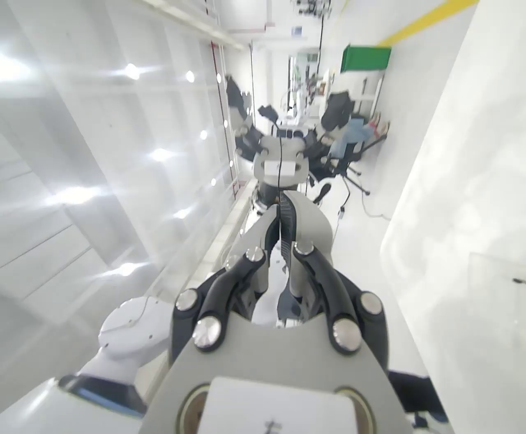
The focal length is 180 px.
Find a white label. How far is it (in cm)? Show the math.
Location: (238, 406)
Opposite edges: (205, 405), (353, 405)
Apparent span = 353 − 205 = 148 px
Real span ≈ 3.4 cm
Depth = focal length × real span ÷ apparent span = 180 × 3.4 ÷ 148 = 4.1 cm
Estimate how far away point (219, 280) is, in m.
0.074
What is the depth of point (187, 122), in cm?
476.6
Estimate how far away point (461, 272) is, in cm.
23.4
